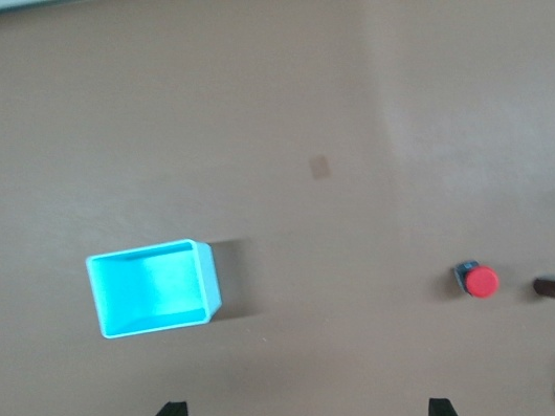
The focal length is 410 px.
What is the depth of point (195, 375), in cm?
59.0
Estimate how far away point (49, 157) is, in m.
0.576
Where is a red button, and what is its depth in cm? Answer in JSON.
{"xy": [483, 282], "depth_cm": 48.6}
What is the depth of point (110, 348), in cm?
59.3
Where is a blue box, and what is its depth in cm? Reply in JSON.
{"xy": [159, 287], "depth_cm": 58.3}
